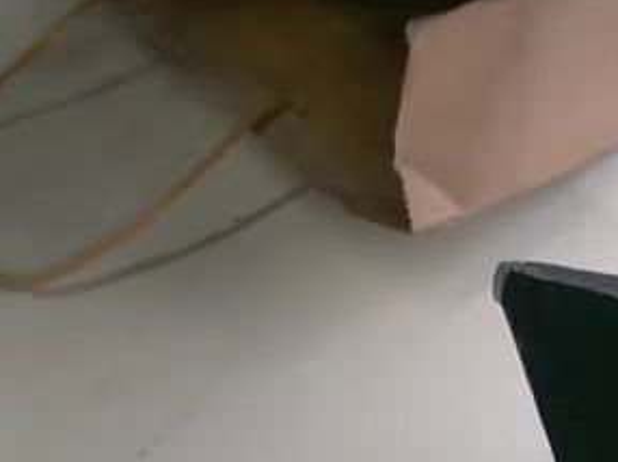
Q: Is the surface at (148, 3) set back farther from the camera than the surface at (558, 232)?
A: yes
Q: Say the depth of the surface at (405, 255). No need to be exact.
A: 25 cm
Q: Depth to the surface at (74, 121), please. No need to be exact.
A: 27 cm
Q: I need to know if the surface at (541, 210) is closer than 13 cm to the camera.
A: no
Q: Tell me the distance from the viewpoint to the surface at (601, 204). No need to be exact.
A: 27 cm
Q: Straight-line distance, the surface at (601, 204) to the surface at (541, 210)? No need to be exact.
A: 2 cm
Q: Camera distance of the surface at (405, 253)? No need to be exact.
A: 25 cm
Q: I need the actual distance from the surface at (148, 3) to the surface at (74, 121), not the on-screen one. No need to be exact.
A: 7 cm
